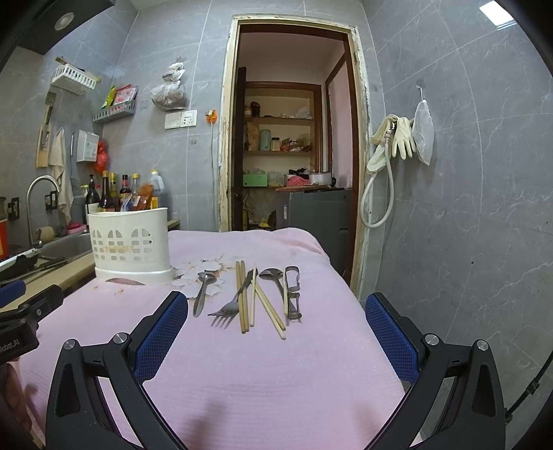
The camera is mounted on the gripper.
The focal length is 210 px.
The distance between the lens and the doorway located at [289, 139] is 2201 mm.
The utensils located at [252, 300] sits 294 mm from the camera.
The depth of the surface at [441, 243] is 603 mm.
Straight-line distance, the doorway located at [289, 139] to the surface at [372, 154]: 1429 mm.
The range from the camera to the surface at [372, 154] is 958 mm.
